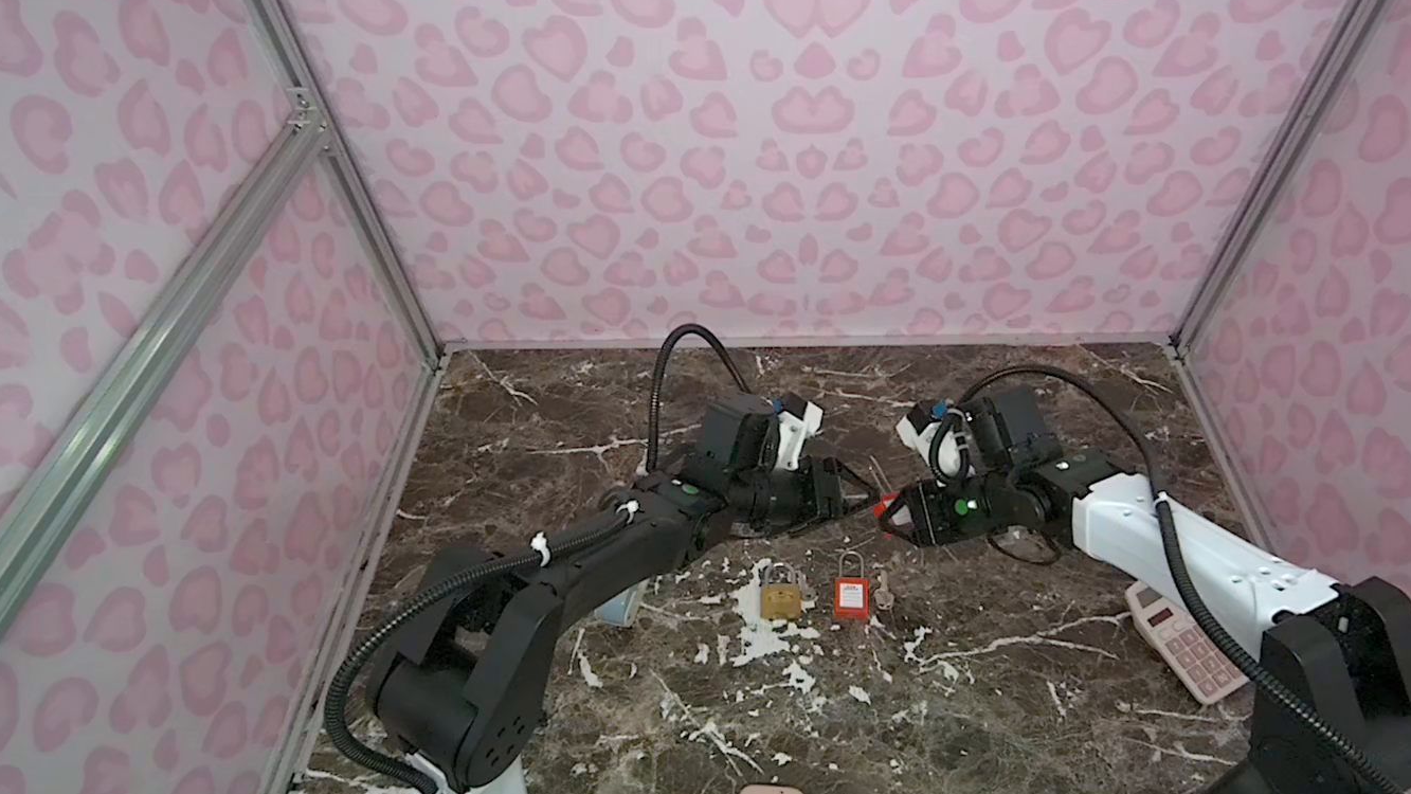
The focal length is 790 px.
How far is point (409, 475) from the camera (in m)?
1.093
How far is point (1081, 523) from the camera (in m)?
0.620
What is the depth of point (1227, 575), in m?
0.513
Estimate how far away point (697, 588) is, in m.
0.968
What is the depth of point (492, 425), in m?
1.140
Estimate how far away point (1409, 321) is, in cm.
85.8
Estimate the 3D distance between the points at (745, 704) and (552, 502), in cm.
37.4
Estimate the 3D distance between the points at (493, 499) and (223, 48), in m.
0.581
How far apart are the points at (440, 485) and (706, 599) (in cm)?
40.7
